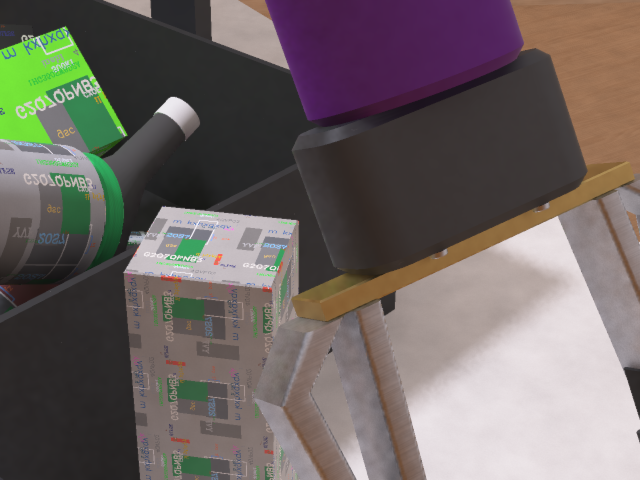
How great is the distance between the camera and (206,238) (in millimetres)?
664

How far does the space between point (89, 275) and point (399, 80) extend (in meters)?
0.434

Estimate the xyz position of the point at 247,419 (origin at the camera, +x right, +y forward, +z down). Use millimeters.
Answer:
(-38, 671, 95)

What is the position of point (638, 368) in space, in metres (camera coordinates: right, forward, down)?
(0.095, 0.378, 0.038)

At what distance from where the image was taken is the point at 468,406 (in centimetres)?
89.0

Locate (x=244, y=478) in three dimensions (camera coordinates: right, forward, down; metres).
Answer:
(-0.041, 0.693, 0.131)

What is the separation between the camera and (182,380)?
66.5 cm

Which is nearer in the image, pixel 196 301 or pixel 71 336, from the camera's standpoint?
pixel 196 301

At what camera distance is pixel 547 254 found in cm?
106.5

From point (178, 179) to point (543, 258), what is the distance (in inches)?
12.67

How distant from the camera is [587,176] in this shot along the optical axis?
0.360 meters

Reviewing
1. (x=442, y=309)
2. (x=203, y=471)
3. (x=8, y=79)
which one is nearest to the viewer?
(x=203, y=471)

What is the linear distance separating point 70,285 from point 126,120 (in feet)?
1.434

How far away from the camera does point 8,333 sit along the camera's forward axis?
2.242 feet

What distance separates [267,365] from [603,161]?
2.726 m

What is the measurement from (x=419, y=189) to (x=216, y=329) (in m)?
0.334

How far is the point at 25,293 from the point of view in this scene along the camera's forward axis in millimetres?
823

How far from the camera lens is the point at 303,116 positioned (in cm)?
96.8

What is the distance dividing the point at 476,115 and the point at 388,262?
0.150 feet

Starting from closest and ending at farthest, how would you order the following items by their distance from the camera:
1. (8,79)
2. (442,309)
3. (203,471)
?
(203,471) → (8,79) → (442,309)

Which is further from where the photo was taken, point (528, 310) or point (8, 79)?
point (528, 310)

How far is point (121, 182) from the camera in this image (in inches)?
34.66

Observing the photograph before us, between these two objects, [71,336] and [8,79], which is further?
[8,79]
